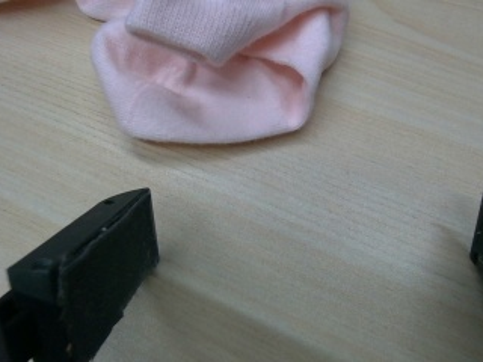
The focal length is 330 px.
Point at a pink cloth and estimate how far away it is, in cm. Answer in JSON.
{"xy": [237, 97], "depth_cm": 11.5}
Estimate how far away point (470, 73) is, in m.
0.13
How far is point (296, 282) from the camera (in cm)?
9.4
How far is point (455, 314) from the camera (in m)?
0.09
